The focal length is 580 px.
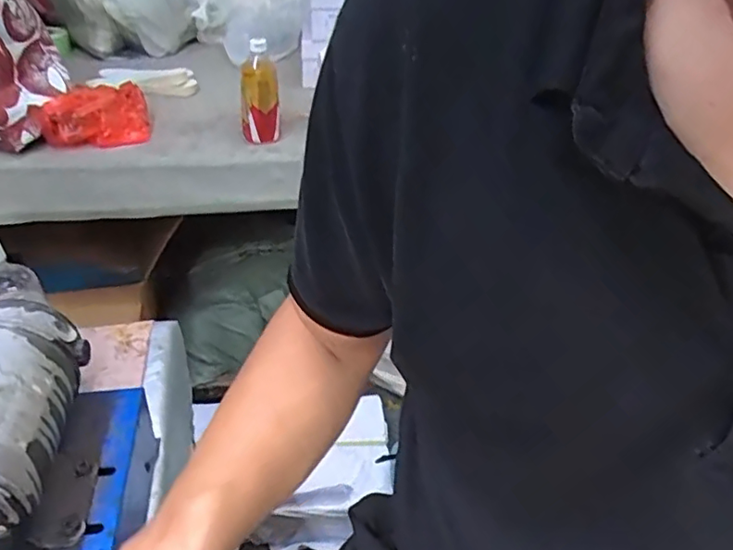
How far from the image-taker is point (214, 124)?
3.720ft

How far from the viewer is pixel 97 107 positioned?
1.004 metres

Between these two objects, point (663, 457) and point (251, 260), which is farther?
point (251, 260)

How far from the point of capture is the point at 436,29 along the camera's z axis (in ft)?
0.796

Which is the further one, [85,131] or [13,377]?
[85,131]

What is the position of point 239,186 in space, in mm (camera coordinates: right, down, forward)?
(-238, -164, 1066)

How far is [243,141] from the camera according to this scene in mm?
1127

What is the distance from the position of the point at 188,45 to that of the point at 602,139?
1.605 metres

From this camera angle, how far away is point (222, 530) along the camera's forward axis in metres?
0.345

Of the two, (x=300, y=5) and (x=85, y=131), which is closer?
(x=85, y=131)

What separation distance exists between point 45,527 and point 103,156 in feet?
2.712

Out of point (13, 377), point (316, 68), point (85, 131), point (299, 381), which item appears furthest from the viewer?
point (316, 68)

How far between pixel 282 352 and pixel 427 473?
0.137m

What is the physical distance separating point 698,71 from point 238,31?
153.8cm

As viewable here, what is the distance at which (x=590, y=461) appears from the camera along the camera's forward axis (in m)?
0.250

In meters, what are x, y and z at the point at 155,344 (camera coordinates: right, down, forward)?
(-0.230, 0.076, 0.618)

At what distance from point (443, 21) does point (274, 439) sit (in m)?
0.273

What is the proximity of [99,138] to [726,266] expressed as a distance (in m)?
1.056

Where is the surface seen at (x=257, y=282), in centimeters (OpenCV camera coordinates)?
(-27.8, 2.0, 146.3)

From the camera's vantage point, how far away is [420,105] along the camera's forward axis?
0.249m

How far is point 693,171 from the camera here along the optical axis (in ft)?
0.602

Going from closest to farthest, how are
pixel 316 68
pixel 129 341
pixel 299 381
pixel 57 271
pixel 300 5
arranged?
pixel 299 381 < pixel 129 341 < pixel 316 68 < pixel 57 271 < pixel 300 5

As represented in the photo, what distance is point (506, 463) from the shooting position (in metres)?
0.280
